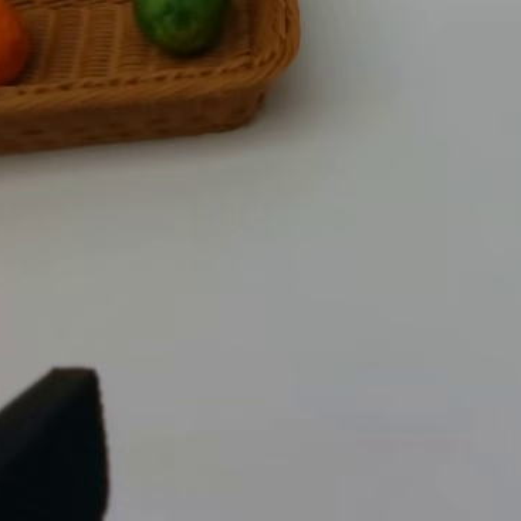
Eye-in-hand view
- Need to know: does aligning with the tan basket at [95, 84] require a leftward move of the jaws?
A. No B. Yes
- B. Yes
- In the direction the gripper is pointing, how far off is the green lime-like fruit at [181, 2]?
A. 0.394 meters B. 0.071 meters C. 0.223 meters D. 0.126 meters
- A. 0.394 meters
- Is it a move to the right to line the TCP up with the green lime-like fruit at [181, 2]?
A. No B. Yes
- A. No
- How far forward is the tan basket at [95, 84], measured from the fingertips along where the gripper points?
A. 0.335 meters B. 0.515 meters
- A. 0.335 meters
